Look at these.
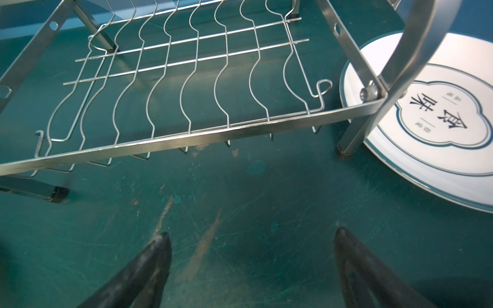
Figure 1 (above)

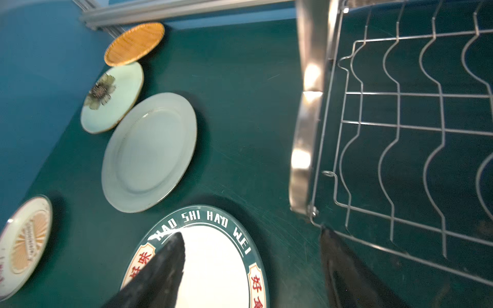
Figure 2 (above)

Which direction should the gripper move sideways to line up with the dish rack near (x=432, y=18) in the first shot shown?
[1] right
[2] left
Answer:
1
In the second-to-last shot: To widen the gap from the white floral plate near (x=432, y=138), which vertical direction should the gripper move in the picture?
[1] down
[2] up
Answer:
1
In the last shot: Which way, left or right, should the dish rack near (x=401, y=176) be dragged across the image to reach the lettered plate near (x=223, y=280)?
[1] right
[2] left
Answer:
2
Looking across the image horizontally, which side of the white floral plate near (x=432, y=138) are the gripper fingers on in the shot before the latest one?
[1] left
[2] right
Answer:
1
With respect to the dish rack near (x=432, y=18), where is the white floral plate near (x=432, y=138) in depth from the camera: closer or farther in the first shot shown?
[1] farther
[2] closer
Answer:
1
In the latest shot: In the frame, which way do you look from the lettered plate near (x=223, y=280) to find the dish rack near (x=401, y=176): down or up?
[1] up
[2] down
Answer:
1
